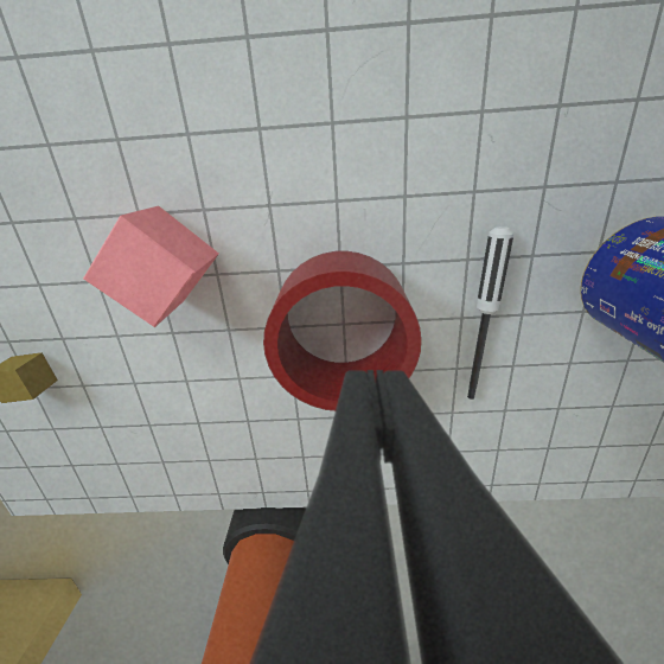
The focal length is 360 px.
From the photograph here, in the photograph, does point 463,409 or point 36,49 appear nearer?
point 36,49

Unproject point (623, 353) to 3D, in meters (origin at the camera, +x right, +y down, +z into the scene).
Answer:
(0.213, 0.016, 0.262)

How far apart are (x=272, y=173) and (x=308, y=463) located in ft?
0.763

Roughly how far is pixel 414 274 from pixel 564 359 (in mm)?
134

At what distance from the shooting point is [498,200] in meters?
0.218

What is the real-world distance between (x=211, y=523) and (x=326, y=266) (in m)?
1.423

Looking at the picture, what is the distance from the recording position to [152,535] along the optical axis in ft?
4.479

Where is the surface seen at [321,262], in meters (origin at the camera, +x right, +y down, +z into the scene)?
(-0.006, -0.041, 0.213)

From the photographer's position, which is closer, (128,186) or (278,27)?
(278,27)

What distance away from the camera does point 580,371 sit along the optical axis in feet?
0.884

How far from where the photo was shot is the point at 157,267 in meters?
0.194

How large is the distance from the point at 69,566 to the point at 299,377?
73.19 inches

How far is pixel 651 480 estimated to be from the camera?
0.316 m

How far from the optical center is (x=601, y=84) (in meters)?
0.192

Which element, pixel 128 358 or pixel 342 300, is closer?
pixel 342 300

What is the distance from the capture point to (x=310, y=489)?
32.8 centimetres

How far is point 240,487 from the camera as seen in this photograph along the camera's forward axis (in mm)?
329

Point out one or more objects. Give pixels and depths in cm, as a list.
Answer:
- block (149,263): 19.3 cm
- screwdriver (490,292): 22.9 cm
